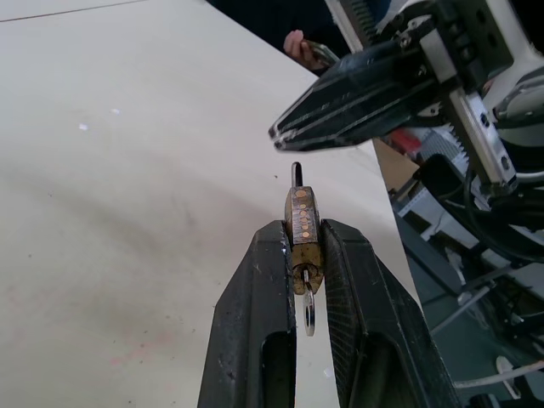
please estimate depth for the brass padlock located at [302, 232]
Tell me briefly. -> Around 9.3 centimetres.
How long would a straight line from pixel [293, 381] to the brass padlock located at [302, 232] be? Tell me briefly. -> 4.0 centimetres or so.
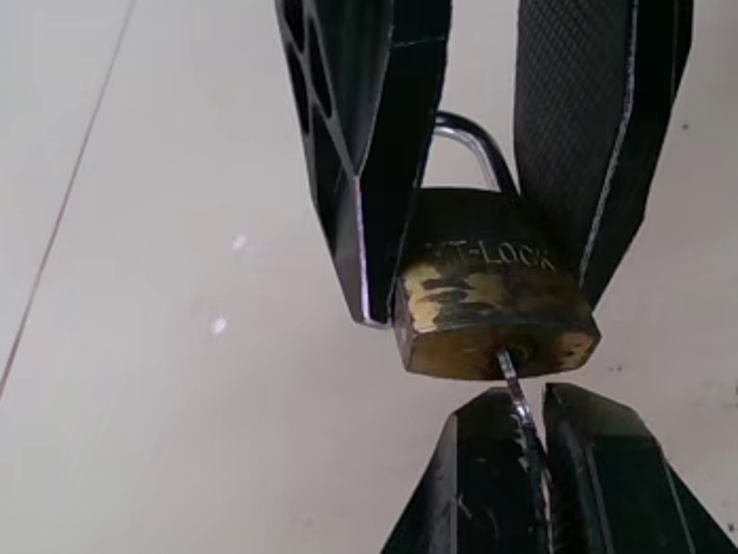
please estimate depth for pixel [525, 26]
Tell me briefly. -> Around 12.2 centimetres.
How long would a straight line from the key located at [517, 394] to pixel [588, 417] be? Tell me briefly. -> 1.2 centimetres or so.
